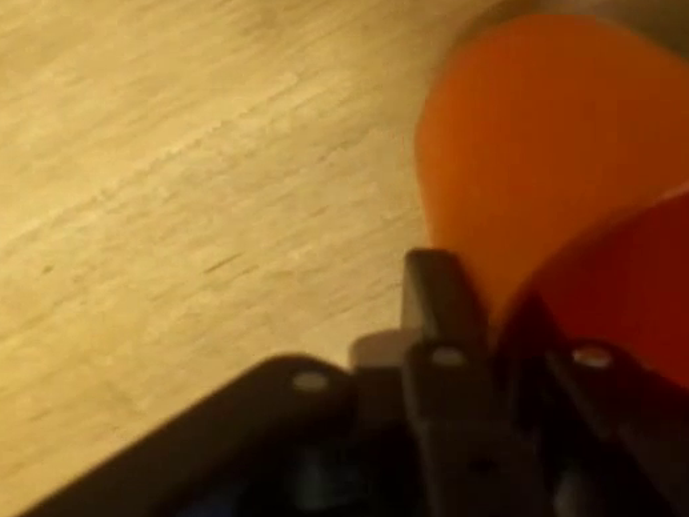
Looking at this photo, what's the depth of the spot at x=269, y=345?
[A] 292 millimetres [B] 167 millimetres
A
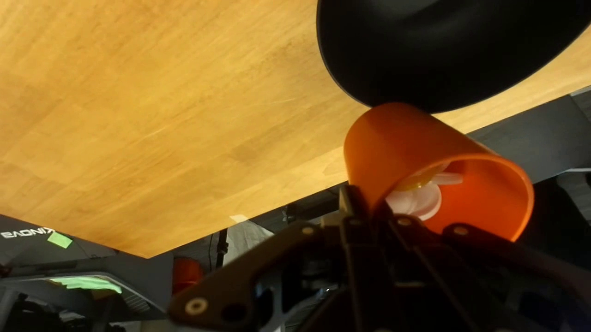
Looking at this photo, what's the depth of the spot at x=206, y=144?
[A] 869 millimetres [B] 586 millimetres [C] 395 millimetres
C
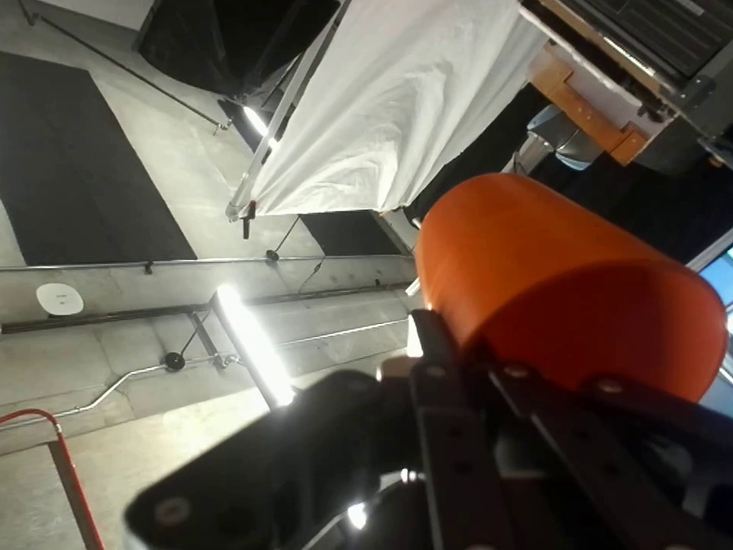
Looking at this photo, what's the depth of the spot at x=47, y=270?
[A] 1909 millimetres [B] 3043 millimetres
B
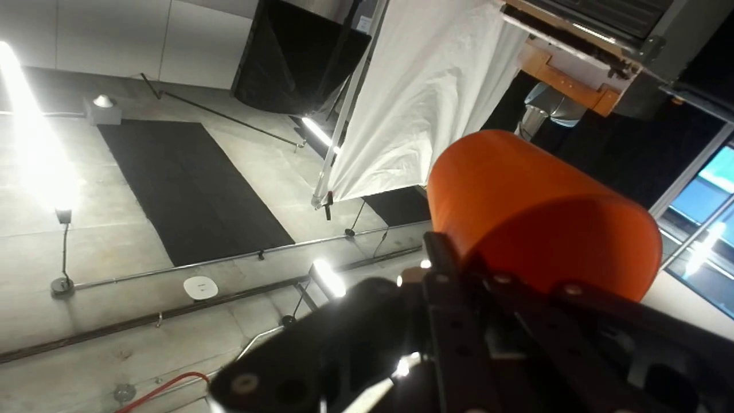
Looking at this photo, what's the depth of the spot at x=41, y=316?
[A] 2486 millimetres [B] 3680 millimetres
A
